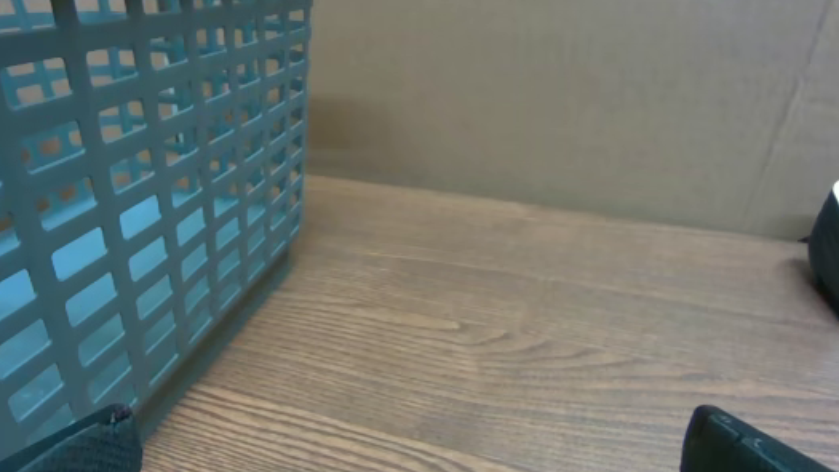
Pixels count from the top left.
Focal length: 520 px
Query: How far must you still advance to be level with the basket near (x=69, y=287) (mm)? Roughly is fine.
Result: 110
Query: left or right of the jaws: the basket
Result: left
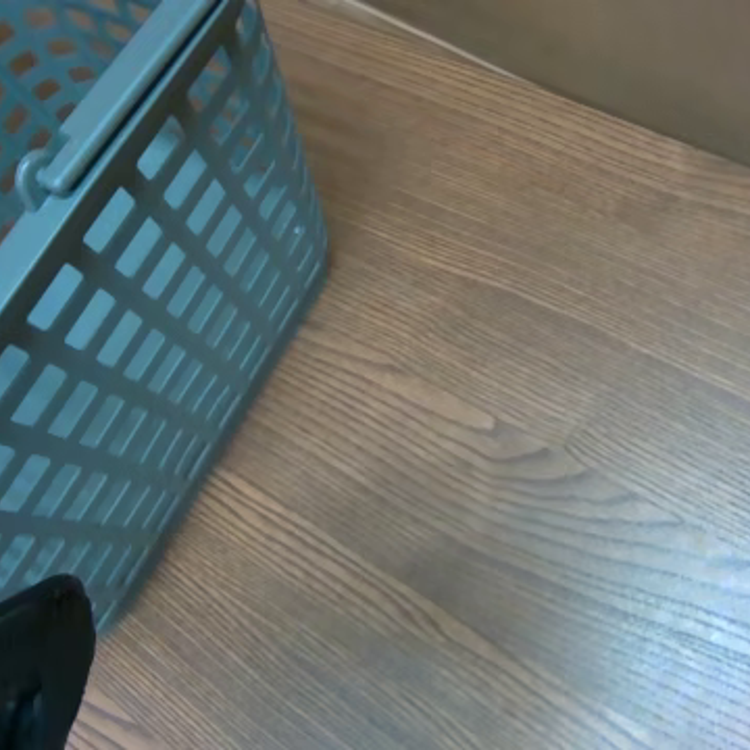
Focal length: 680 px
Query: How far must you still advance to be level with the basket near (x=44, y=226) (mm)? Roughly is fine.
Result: 151
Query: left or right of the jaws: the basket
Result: left
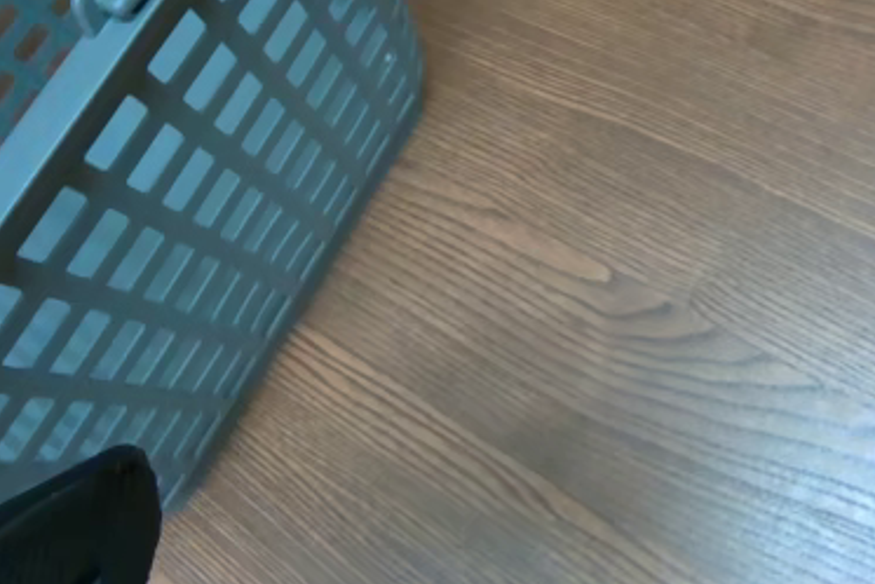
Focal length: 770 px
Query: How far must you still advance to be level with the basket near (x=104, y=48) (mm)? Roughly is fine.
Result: 149
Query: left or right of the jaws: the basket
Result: left
